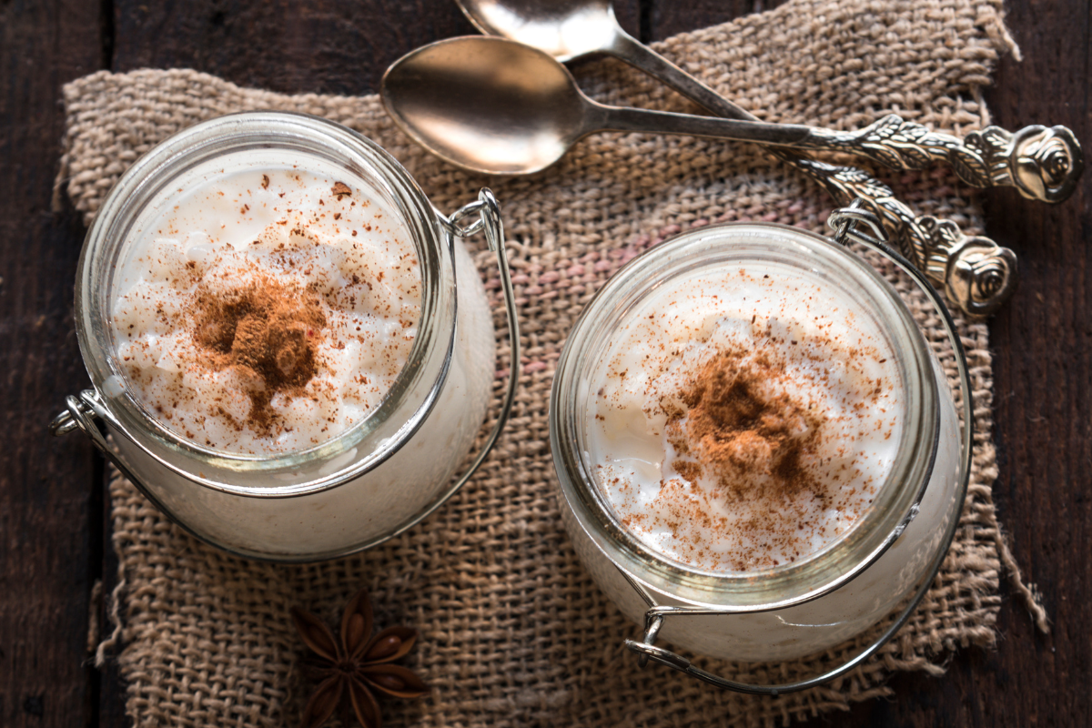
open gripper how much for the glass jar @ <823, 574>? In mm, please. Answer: 80 millimeters
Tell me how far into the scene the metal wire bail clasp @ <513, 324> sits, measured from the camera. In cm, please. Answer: 22.5 centimeters
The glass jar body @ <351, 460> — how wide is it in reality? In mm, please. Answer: 70 millimeters
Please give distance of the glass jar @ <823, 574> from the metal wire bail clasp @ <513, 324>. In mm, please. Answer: 76 millimeters
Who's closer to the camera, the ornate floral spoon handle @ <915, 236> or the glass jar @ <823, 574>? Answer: the glass jar
